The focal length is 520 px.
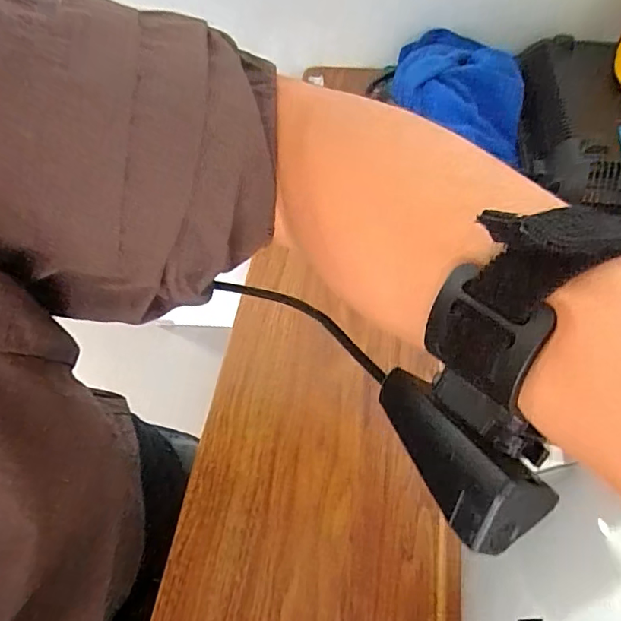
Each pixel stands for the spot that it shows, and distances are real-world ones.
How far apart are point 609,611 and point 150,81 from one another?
23.3 centimetres

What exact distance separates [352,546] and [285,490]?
5.8cm

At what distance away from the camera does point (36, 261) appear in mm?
235

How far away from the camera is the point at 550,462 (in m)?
0.183

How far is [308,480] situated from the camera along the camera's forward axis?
352 millimetres

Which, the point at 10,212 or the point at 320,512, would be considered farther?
the point at 320,512

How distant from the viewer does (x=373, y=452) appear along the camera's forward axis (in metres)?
0.358

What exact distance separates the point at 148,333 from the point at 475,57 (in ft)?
3.374

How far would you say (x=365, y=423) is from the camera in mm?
367

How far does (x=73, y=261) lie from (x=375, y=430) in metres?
0.227

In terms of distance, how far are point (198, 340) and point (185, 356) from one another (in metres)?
0.049

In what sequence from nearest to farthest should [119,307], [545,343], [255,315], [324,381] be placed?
[545,343]
[119,307]
[324,381]
[255,315]

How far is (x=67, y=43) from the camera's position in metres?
0.190

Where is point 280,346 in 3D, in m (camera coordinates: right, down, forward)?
(-0.021, 0.031, 0.415)

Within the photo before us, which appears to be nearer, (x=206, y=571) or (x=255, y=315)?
(x=206, y=571)

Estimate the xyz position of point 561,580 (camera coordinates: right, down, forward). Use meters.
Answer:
(0.085, 0.091, 0.162)

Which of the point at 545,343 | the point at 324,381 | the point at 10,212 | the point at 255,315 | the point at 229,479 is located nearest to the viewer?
the point at 545,343

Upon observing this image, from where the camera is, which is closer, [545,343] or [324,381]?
[545,343]

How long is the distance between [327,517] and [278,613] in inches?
2.49

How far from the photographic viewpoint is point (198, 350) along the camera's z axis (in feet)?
4.265

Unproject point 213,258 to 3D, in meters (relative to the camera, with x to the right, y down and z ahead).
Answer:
(-0.039, -0.021, 0.222)

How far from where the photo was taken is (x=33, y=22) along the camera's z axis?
190 mm

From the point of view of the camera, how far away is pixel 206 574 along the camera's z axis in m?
0.321
